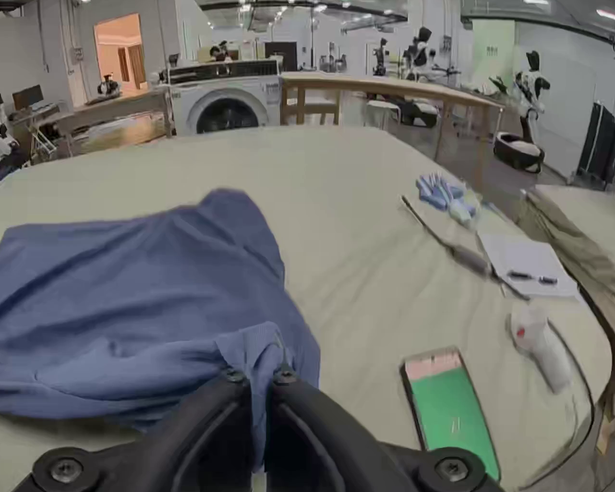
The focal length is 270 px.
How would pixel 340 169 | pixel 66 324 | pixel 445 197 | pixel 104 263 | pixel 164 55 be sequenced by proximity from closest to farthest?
pixel 66 324
pixel 104 263
pixel 445 197
pixel 340 169
pixel 164 55

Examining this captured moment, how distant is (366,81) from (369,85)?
0.030 meters

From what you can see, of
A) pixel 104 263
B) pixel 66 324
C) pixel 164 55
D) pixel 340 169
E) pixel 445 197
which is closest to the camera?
pixel 66 324

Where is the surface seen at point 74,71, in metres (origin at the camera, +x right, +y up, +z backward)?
(-4.688, 3.754, -3.417)

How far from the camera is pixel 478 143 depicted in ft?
11.636

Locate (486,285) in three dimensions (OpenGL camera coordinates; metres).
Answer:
(0.280, -0.060, -0.370)

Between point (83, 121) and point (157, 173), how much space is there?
1.177 metres

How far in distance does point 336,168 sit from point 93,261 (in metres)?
0.581

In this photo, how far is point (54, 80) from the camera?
3.146 m

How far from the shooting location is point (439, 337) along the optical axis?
0.298 m

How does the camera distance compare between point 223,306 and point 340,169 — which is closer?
point 223,306

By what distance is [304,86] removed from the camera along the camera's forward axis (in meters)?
1.315

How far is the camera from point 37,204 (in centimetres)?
49.2

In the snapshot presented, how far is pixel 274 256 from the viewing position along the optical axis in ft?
1.225

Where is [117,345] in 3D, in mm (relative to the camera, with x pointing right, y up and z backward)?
(-198, -110, -230)

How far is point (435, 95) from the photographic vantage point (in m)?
1.467

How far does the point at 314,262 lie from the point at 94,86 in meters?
6.933

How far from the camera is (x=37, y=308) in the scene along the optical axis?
0.787 feet

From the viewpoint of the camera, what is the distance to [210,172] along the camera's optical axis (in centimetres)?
63.9

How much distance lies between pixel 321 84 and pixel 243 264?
133.2 centimetres

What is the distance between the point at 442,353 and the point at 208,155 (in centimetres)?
75.7

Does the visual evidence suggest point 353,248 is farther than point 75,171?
No

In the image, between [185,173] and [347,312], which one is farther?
[185,173]
